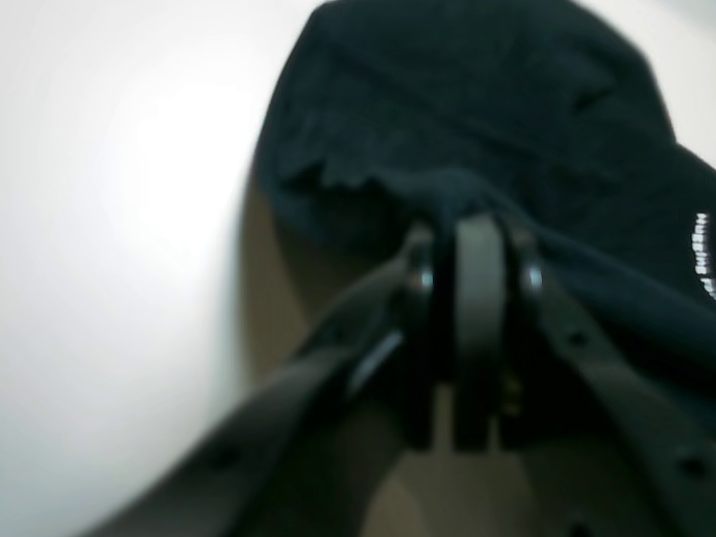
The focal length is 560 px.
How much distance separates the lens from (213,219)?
28.1 centimetres

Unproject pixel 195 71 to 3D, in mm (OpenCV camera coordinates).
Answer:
(-76, -95, 291)

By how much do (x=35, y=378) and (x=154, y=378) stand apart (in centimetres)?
4.2

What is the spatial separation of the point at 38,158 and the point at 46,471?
0.127m

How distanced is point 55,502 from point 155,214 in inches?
4.84

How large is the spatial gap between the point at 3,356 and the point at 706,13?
575mm

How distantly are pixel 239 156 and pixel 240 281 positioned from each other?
0.063 metres

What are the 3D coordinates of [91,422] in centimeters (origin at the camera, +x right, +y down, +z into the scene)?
(-10.6, 6.3, 24.8)

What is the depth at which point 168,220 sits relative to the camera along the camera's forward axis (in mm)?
274

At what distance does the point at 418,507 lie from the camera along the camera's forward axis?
0.283m

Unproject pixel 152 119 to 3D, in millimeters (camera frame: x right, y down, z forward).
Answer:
(-92, -68, 281)

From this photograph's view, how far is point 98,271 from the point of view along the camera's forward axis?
0.854 ft

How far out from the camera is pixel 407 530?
0.279m

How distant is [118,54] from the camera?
28.1cm

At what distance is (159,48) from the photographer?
0.287m

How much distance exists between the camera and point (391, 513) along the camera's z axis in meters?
0.278

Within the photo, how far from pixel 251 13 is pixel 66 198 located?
0.131 metres

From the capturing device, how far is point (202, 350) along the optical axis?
267mm
